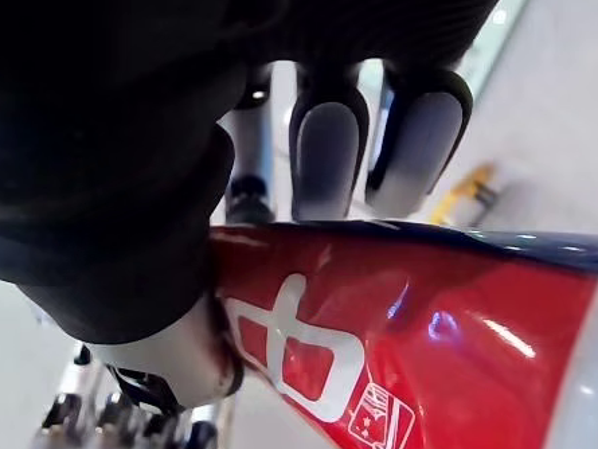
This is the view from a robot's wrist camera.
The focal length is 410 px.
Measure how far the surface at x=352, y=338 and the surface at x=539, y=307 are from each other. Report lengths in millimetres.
That's roughly 32 millimetres.

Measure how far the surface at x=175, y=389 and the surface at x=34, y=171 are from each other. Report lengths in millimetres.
That's roughly 67 millimetres.

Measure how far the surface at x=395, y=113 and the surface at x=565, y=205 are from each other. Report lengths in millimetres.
That's roughly 546 millimetres.

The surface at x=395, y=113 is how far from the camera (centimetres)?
9.8 centimetres, roughly.

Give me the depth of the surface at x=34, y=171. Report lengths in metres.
0.052 metres.

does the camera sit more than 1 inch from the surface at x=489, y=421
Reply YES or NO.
YES

